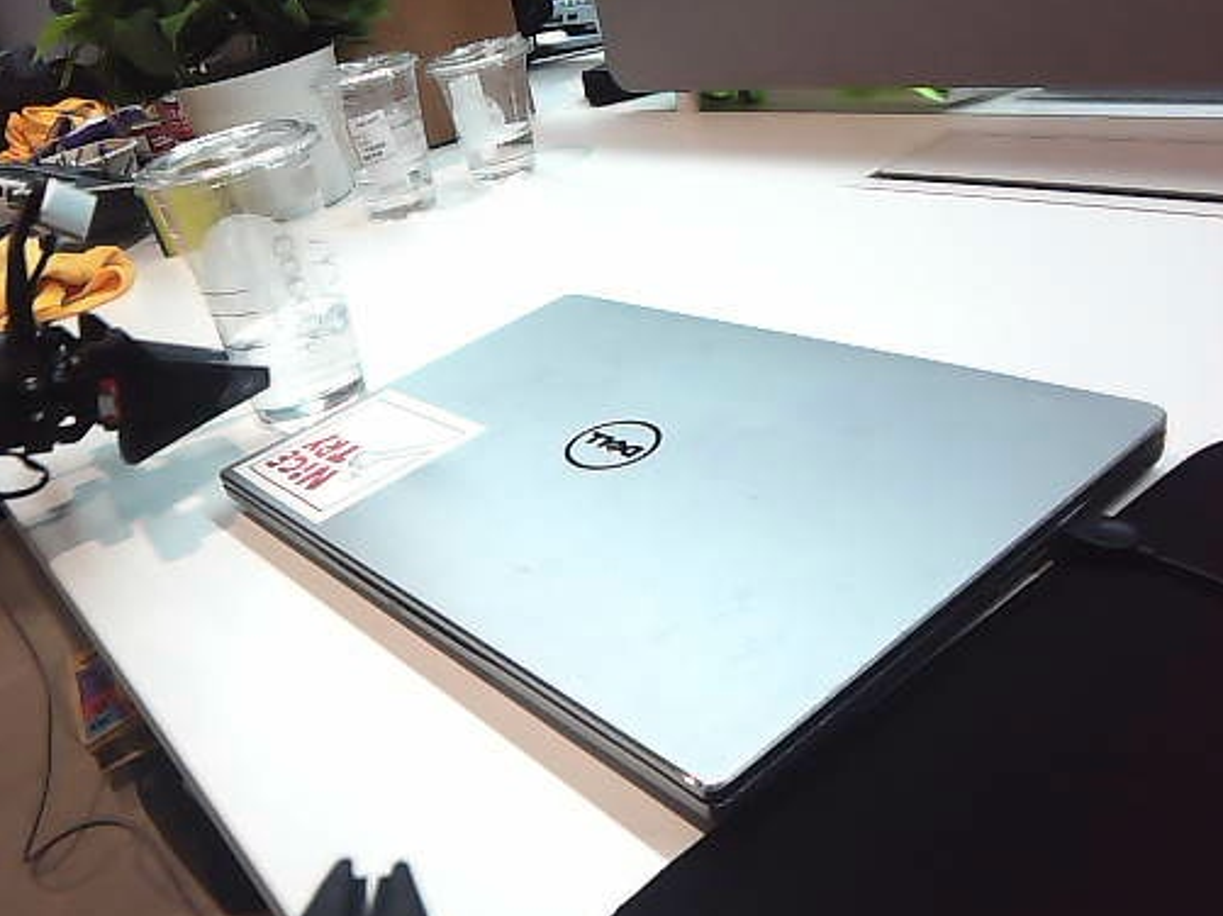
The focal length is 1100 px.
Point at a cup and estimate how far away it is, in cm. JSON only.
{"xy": [483, 79], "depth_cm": 93.5}
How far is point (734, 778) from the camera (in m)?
0.283
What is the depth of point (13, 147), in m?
1.493
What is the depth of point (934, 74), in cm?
80.7
